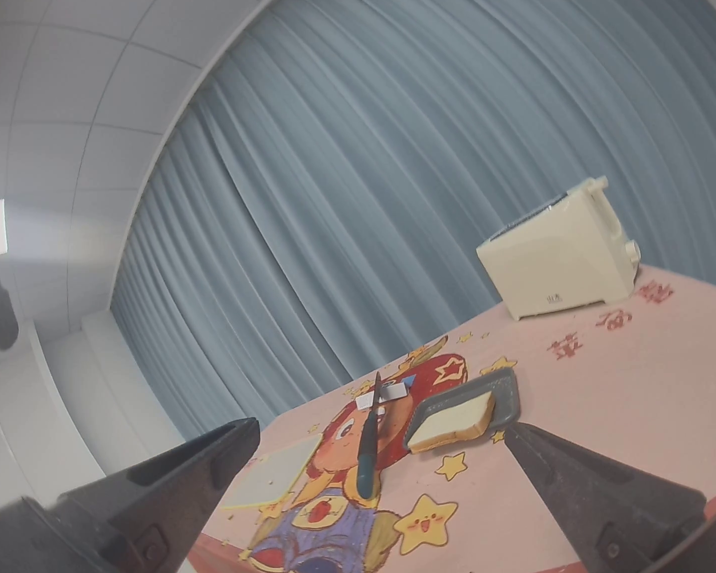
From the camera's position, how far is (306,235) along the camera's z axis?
1.32m

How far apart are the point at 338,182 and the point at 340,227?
0.21 meters

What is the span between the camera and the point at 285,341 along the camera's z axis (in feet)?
5.02

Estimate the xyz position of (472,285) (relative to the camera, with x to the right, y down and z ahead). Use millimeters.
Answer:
(487, -6, 1036)

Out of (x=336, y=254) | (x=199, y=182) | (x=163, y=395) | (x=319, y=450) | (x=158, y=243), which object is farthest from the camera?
(x=163, y=395)

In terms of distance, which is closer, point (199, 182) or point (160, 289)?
point (199, 182)

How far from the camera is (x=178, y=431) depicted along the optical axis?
2.76 m

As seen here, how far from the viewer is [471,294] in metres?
1.05

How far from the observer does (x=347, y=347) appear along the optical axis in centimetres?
134.0

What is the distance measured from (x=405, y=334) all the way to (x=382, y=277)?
0.979ft

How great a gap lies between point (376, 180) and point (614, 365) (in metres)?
1.10

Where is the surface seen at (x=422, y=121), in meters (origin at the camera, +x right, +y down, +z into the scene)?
(0.261, -0.707, 0.975)

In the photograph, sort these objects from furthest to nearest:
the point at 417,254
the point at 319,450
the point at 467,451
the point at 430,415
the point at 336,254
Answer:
the point at 336,254
the point at 417,254
the point at 319,450
the point at 430,415
the point at 467,451

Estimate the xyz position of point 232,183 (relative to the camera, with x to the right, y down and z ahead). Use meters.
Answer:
(-0.781, -0.631, 1.472)

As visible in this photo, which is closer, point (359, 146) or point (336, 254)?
point (359, 146)

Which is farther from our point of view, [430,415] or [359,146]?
[359,146]

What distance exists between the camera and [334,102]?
111.4 centimetres

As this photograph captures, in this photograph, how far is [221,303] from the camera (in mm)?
1725

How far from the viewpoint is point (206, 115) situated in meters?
1.49

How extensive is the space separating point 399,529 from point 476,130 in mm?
1216

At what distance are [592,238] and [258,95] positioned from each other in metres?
1.73

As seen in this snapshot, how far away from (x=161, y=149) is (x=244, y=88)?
105.7 cm

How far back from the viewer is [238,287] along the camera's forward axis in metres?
1.61
